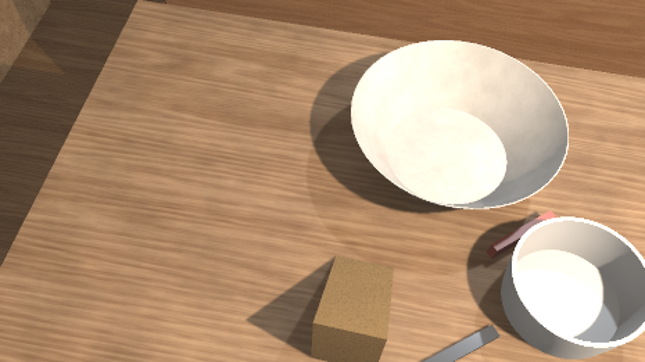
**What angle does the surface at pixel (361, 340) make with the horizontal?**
89°

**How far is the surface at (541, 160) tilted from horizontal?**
55°

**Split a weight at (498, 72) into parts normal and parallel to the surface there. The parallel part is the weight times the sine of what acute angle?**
56°

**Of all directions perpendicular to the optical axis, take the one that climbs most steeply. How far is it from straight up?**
55°

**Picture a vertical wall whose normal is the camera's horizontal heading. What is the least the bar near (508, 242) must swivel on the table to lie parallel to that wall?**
31°

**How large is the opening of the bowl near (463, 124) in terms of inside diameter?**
9 in

